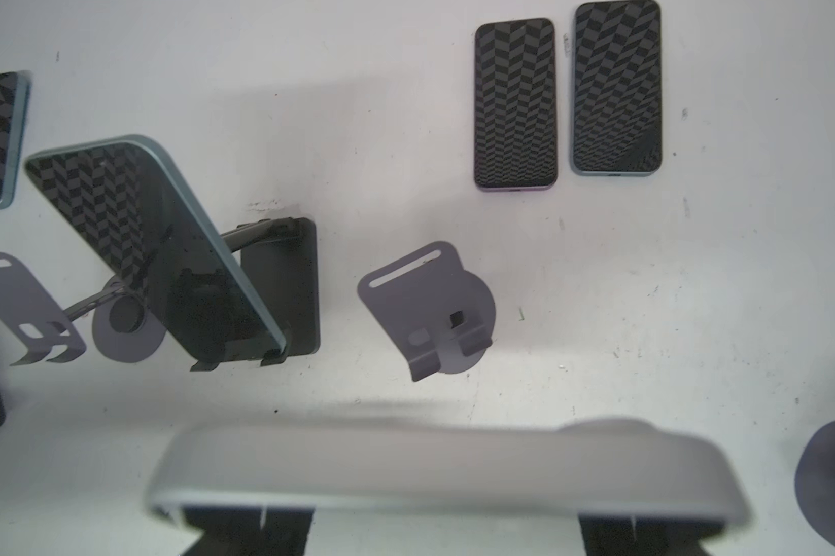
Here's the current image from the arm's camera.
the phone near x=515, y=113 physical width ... 7cm.
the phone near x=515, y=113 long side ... 15cm.
